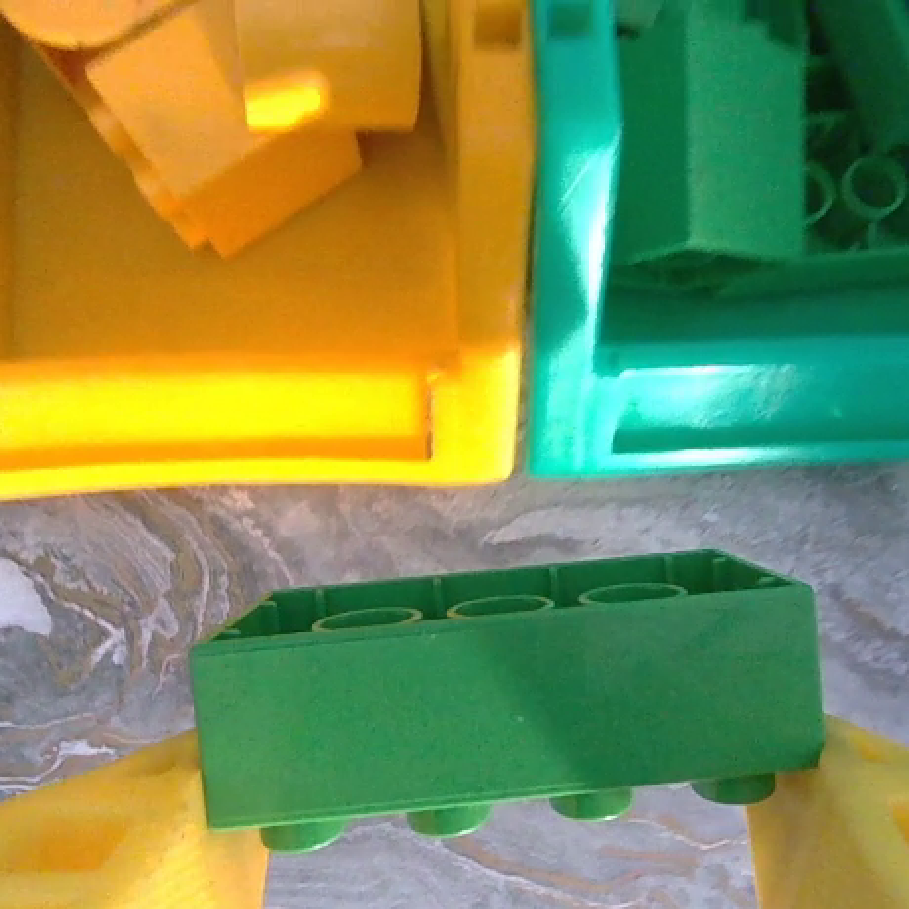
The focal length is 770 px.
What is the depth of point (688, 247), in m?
0.129
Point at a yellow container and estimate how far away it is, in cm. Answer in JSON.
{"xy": [196, 415], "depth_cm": 13.2}
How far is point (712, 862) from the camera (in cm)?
17.1
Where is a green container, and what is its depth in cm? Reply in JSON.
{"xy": [811, 406], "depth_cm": 13.5}
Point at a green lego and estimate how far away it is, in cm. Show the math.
Position in the image: (504, 712)
Edge pixels: (197, 729), (819, 667)
Size in pixels = √((819 − 197)² + (729 − 667)²) = 625 px
True size ≈ 6.2 cm
Distance = focal length × true size ÷ size in pixels = 770 × 6.2 ÷ 625 = 7.6 cm
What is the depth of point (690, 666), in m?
0.077
